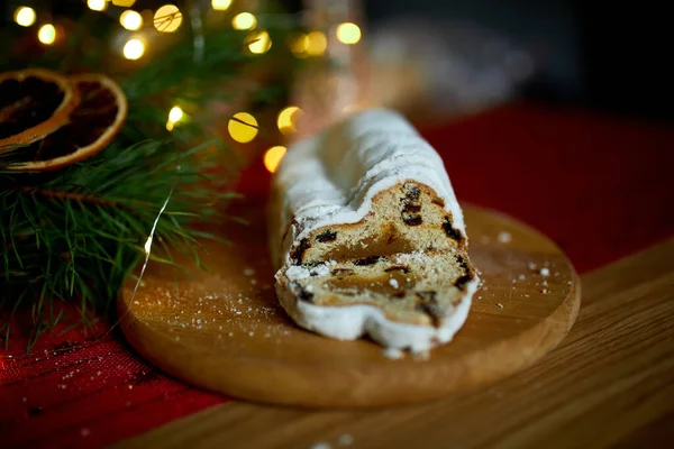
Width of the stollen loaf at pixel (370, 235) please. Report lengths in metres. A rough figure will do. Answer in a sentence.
A gripper closing on the stollen loaf at pixel (370, 235) needs an opening of about 0.11 metres.
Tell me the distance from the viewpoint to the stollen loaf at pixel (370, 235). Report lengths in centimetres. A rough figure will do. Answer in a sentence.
The distance from the camera to the stollen loaf at pixel (370, 235) is 56 centimetres.
